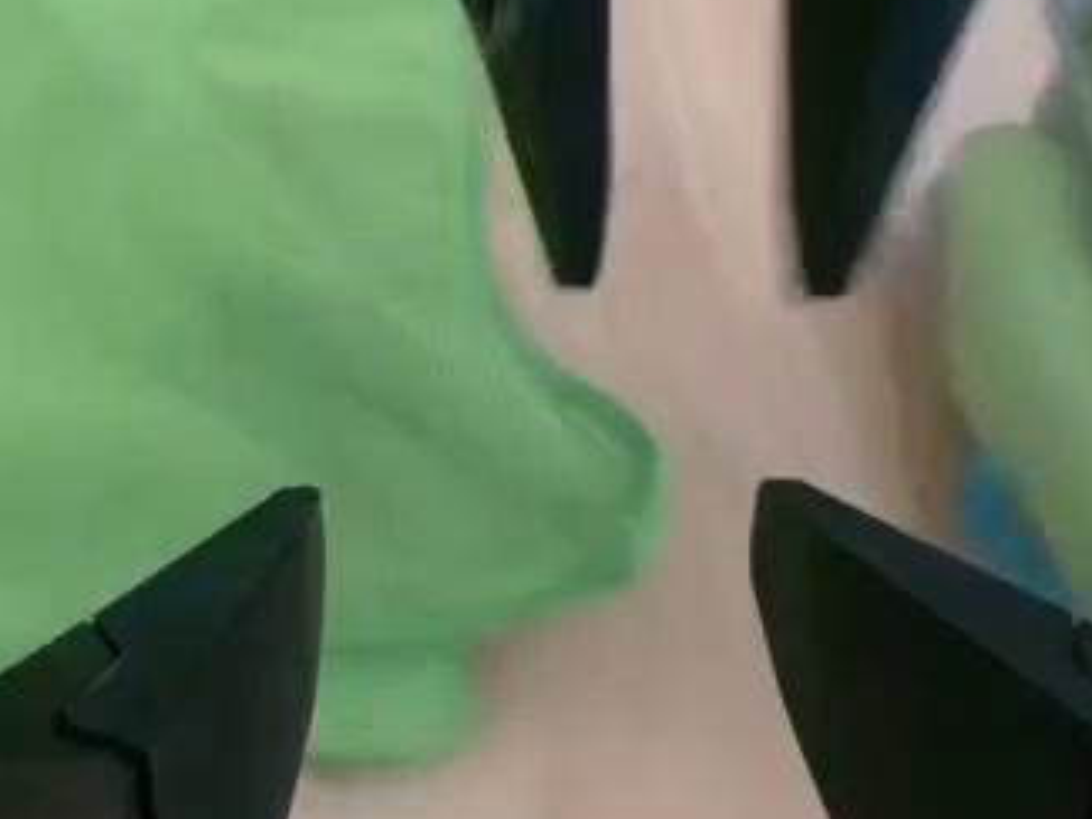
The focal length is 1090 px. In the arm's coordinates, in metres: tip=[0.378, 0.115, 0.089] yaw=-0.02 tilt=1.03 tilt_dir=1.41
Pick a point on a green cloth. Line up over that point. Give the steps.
Green cloth: pixel (152, 303)
Spot straight below the gripper: (354, 794)
Offset right in the image ≈ -0.049 m
Offset up in the image ≈ 0.097 m
Image right, in the arm's axes = (cos(yaw), sin(yaw)) = (cos(-0.02), sin(-0.02)) = (1.000, -0.020)
Image up, in the arm's axes = (-sin(yaw), cos(yaw)) = (0.020, 1.000)
Move = offset right · image right + offset up · image up = -0.049 · (1.000, -0.020) + 0.097 · (0.020, 1.000) = (-0.047, 0.098) m
New position = tip + move = (0.378, 0.115) + (-0.047, 0.098) = (0.331, 0.213) m
Length of the move = √((-0.047)² + 0.098²) = 0.109 m
Lined up already (within 0.02 m)? 0.109 ≥ 0.02, so no
